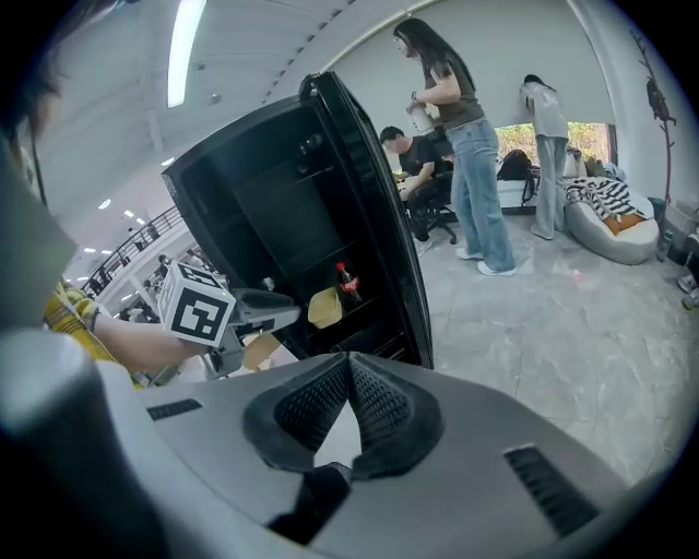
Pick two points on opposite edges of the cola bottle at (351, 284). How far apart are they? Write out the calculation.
Real size ≈ 11.7 cm
Edge pixels: (336, 268), (360, 294)
Size in the image = √((360 − 336)² + (294 − 268)²) = 35 px
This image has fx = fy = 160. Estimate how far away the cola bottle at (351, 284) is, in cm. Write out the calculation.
Depth = focal length × real size / size in the image = 160 × 11.7 / 35 = 53.5 cm
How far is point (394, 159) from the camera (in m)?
1.41
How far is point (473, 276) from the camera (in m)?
0.99
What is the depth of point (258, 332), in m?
0.21
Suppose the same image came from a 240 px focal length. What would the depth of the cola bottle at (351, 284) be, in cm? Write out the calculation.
Depth = focal length × real size / size in the image = 240 × 11.7 / 35 = 80.2 cm
